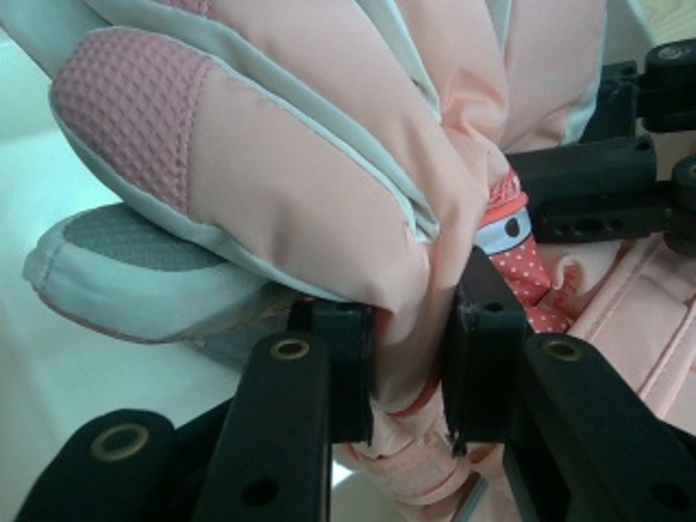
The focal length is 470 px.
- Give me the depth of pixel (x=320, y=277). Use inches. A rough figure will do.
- about 3 inches
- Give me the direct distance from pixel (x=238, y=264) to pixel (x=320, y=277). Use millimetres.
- about 14 millimetres
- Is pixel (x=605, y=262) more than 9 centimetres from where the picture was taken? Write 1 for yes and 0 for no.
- 1
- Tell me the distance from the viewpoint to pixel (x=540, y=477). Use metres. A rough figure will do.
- about 0.07 metres
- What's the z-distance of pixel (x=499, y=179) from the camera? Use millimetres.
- about 100 millimetres
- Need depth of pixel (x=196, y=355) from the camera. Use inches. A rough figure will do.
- about 8 inches
